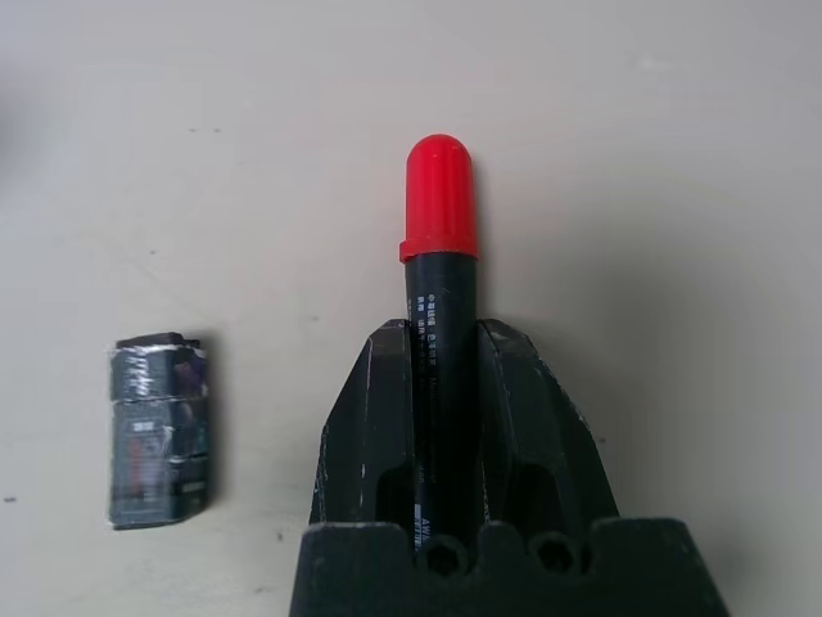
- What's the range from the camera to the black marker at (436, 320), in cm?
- 11.5 cm
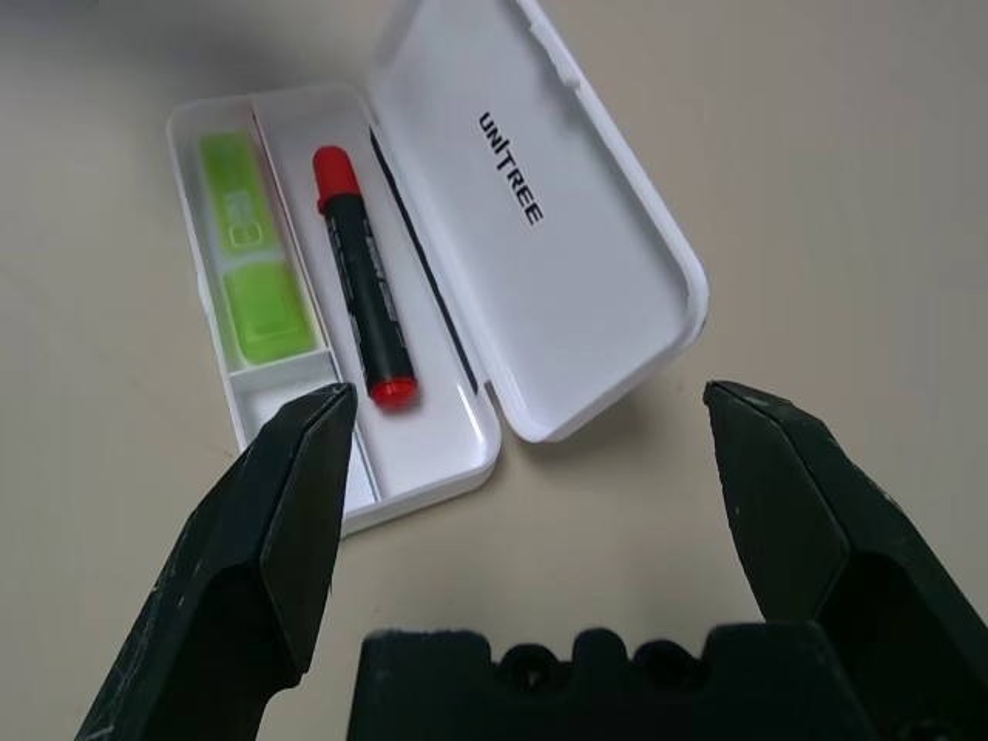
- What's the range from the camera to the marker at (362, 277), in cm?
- 22.8 cm
